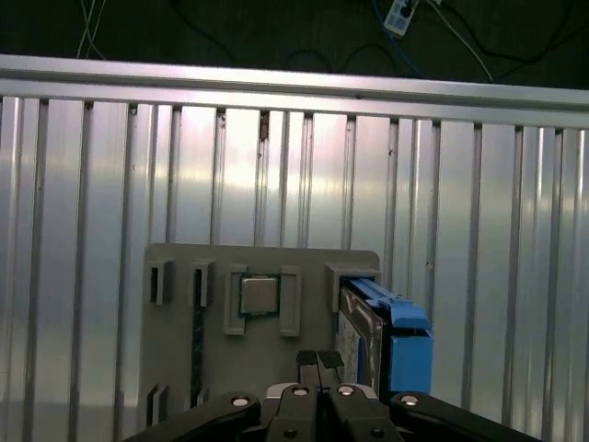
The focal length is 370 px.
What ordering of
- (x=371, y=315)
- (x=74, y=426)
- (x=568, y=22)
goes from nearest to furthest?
(x=371, y=315) → (x=74, y=426) → (x=568, y=22)

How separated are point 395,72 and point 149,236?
109.0 centimetres

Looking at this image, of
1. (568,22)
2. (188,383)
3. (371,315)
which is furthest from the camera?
(568,22)

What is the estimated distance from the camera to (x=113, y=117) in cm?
32.7

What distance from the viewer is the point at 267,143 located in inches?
13.28

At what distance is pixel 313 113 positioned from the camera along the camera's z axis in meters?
0.335

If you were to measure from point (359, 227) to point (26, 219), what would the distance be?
300mm

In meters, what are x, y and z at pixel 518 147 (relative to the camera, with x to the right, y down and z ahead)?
(0.214, -0.075, 0.343)

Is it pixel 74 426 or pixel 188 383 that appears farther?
pixel 74 426

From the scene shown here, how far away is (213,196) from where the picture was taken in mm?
333

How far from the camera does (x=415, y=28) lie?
1.176 metres

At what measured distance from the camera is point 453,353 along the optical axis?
1.101 ft

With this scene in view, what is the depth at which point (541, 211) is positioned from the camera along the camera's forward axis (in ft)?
1.115

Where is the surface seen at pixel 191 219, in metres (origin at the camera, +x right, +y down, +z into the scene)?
(-0.091, -0.006, 0.329)

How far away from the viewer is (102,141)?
0.327 meters

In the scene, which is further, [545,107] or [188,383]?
[545,107]

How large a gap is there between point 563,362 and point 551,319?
0.041 metres

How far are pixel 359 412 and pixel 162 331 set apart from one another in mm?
258

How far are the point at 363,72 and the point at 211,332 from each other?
107.8 centimetres

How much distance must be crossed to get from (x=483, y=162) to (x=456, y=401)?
0.223 metres

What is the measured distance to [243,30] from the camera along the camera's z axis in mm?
1161

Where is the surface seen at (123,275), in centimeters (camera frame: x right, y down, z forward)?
(-15.3, 4.5, 32.9)
